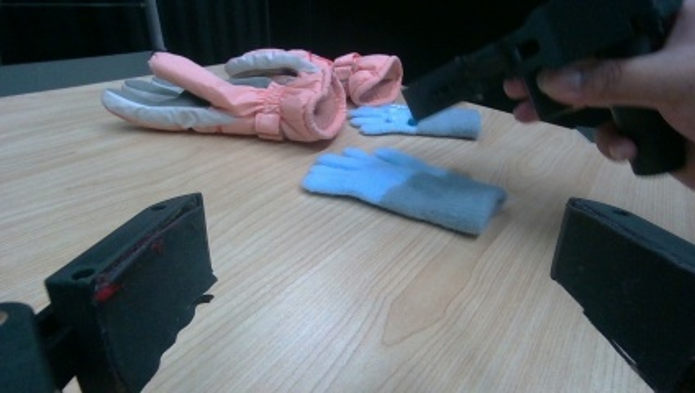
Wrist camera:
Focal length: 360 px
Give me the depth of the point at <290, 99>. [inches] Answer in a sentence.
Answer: From the viewpoint of this photo, the point at <290, 99> is 11.3 inches away.
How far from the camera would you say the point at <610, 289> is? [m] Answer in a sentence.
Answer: Measured from the camera, the point at <610, 289> is 0.069 meters away.
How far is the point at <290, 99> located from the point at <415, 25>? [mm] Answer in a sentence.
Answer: The distance of the point at <290, 99> from the point at <415, 25> is about 430 millimeters.
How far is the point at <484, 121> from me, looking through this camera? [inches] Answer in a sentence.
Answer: The estimated depth of the point at <484, 121> from the camera is 15.9 inches.
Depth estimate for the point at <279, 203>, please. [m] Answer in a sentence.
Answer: The point at <279, 203> appears at a camera distance of 0.235 meters.
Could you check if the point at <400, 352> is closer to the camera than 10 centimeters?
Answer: nope
